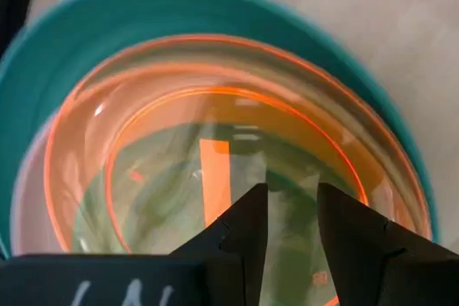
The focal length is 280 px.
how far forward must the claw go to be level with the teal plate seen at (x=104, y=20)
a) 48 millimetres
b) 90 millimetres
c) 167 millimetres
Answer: a
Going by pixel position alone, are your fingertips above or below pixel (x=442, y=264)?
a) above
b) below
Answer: a
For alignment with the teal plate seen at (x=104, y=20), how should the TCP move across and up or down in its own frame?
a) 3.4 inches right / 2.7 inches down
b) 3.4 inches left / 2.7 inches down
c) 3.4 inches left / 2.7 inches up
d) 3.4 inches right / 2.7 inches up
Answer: c
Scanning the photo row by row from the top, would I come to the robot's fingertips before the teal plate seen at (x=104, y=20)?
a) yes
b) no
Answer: b
